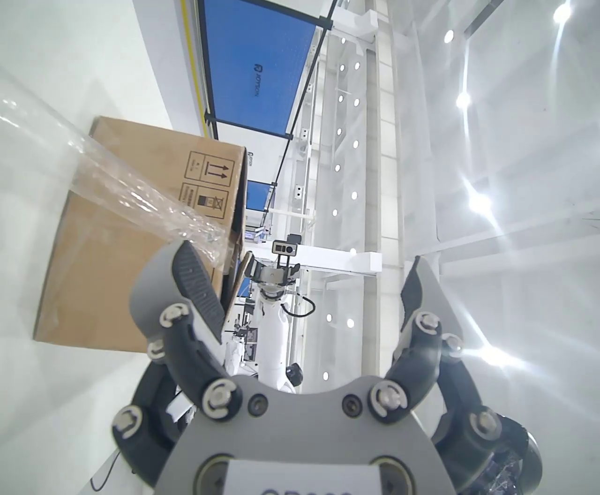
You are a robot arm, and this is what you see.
the box @ (117, 262) depth estimate = 0.2 meters
the spot at pixel (222, 114) or the spot at pixel (105, 352) farther away = the spot at pixel (222, 114)
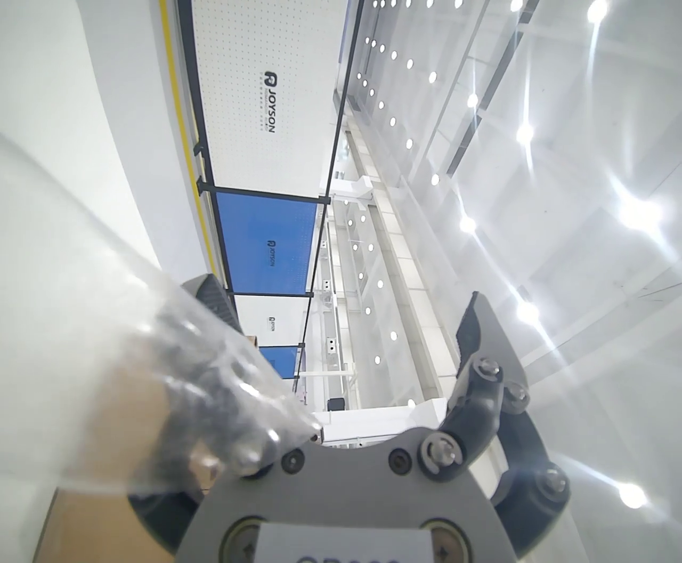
the spot at pixel (252, 141) depth estimate = 2.0 meters
the spot at pixel (229, 62) or the spot at pixel (336, 111) farther away = the spot at pixel (336, 111)
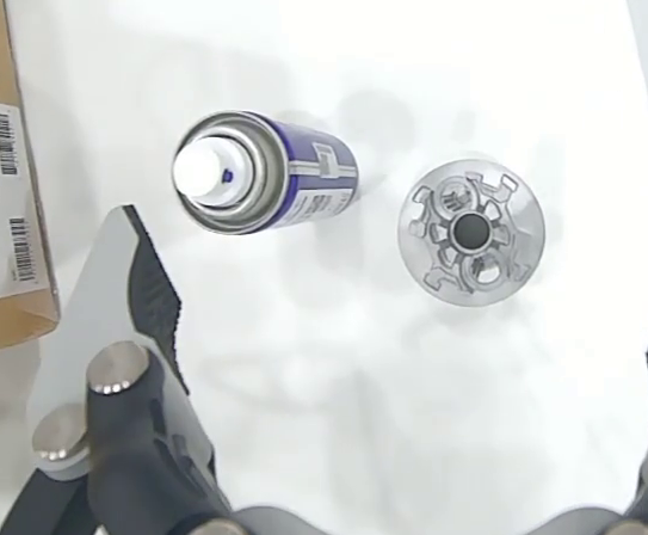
the can @ (261, 173) depth estimate = 0.2 meters
the spot at pixel (413, 393) or the spot at pixel (68, 260) farther away = the spot at pixel (68, 260)
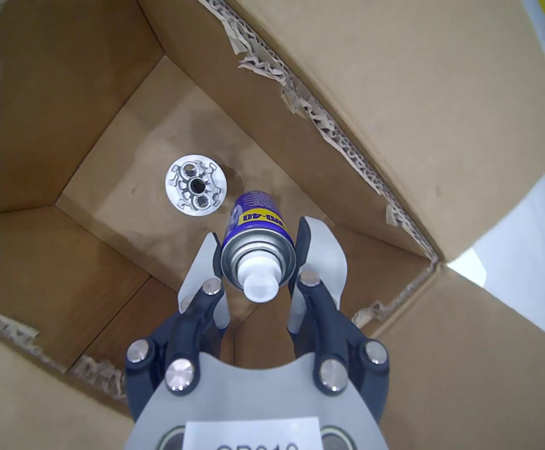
the spot at pixel (453, 376) depth estimate = 0.1 meters
the blue spray can @ (255, 229) or the silver metal disc @ (195, 183) farther away = the silver metal disc
